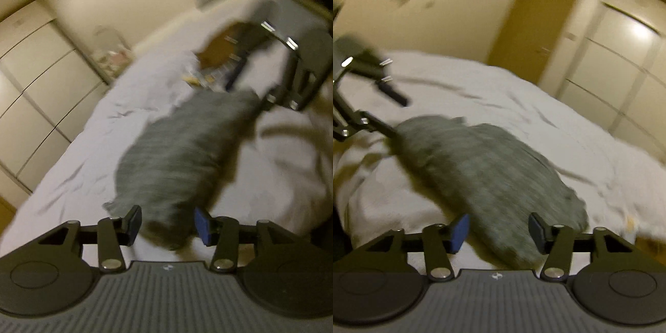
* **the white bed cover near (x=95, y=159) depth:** 0.63 metres
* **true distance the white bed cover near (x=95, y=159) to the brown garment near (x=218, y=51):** 0.52 metres
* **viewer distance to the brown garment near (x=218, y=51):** 0.44 metres
